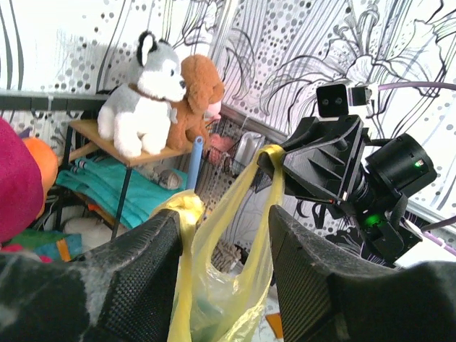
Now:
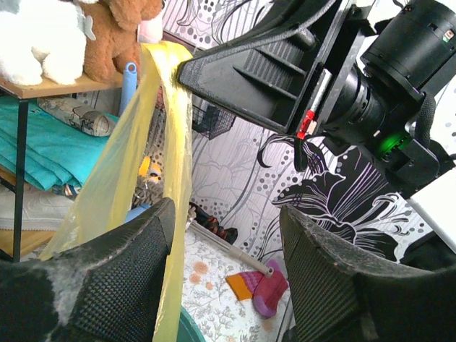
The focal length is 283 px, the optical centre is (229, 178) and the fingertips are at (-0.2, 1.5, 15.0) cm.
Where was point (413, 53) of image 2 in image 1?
[396, 167]
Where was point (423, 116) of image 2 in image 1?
[398, 209]
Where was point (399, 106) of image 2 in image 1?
[383, 197]
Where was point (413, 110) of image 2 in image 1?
[392, 203]
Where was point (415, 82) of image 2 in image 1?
[395, 185]
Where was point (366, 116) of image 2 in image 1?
[362, 198]
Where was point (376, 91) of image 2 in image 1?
[370, 184]
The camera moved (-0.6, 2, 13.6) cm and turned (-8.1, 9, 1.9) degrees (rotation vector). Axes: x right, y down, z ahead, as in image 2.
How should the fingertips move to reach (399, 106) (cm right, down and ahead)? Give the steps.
Match in image 1: (383, 197)
Lens distortion: small
Without the rotation = (383, 197) rotated by (8.1, -9, -1.9) degrees = (330, 153)
Shift in x = 330 - 399 = -69 px
Pixels from centre = 330 - 229 = 101 px
Depth = (focal length · move right - pixels from centre · move ahead) / shift = (283 · (-0.6) - 101 · 13.6) / (-69) = (-169.8 - 1373.6) / (-69) = -1543.4 / (-69) = 22.4 cm
Right of the camera ≈ 13.7 cm
Down from the camera ≈ -5.7 cm
From the fingertips = (right, down, depth) - fingertips = (13.7, -5.7, 22.4) - (-0.2, 1.5, 15.0) = (13.9, -7.2, 7.4) cm
If I closed now, would that point be between the fingertips? no
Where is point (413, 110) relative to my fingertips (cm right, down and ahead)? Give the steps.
Match in image 1: (392, 203)
Lens distortion: small
Without the rotation = (392, 203) rotated by (8.1, -9, -1.9) degrees = (337, 158)
Shift in x = 337 - 413 = -76 px
Pixels from centre = 337 - 229 = 108 px
Depth = (focal length · move right - pixels from centre · move ahead) / shift = (283 · (-0.6) - 108 · 13.6) / (-76) = (-169.8 - 1468.8) / (-76) = -1638.6 / (-76) = 21.6 cm
Right of the camera ≈ 14.3 cm
Down from the camera ≈ -5.2 cm
From the fingertips = (right, down, depth) - fingertips = (14.3, -5.2, 21.6) - (-0.2, 1.5, 15.0) = (14.5, -6.7, 6.6) cm
If I closed now, would that point be between the fingertips? no
